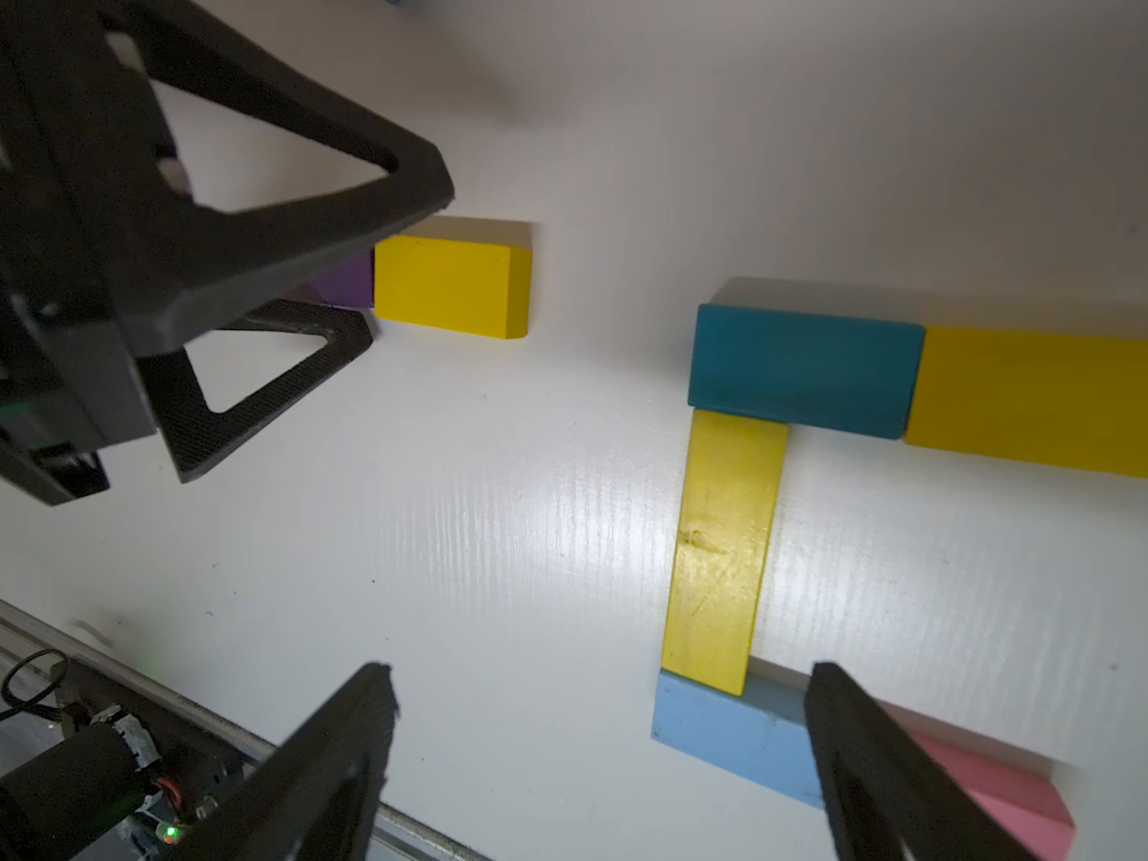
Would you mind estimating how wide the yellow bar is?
around 1 inch
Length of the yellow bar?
around 3 inches
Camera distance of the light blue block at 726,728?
around 7 inches
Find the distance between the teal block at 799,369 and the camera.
around 5 inches
